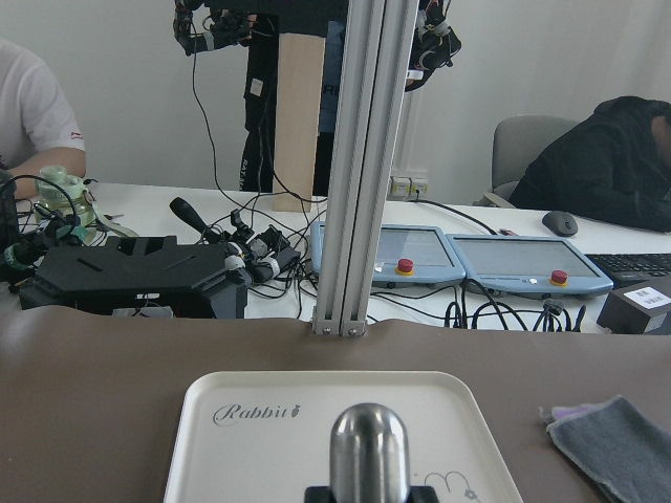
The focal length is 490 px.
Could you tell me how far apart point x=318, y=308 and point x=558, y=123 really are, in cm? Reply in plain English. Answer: The actual distance between point x=318, y=308 and point x=558, y=123 is close to 164.9 centimetres.
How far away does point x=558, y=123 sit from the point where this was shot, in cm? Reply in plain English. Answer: The depth of point x=558, y=123 is 187.1 centimetres.
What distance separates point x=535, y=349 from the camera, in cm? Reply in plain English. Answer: The range from the camera to point x=535, y=349 is 63.4 centimetres.
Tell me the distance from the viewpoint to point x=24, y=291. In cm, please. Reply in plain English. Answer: The range from the camera to point x=24, y=291 is 61.8 centimetres.
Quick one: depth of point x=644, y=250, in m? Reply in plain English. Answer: The depth of point x=644, y=250 is 1.198 metres.
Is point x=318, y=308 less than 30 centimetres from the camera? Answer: No.
